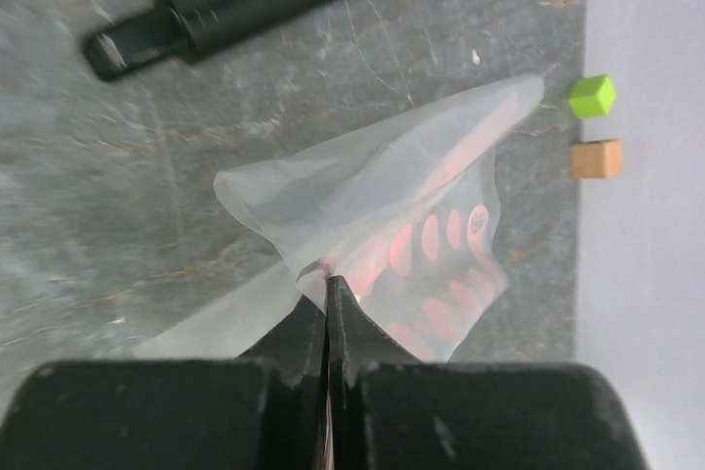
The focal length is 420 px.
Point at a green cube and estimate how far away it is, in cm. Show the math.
Pixel: (592, 95)
Opposite edges: (588, 77), (596, 115)
Size in the image = √((596 − 588)² + (115 − 77)²) = 39 px
True size ≈ 3.3 cm
Depth = focal length × true size / size in the image = 420 × 3.3 / 39 = 35.5 cm
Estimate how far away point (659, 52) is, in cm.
35.5
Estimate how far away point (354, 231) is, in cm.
24.4
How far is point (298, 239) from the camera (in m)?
0.23
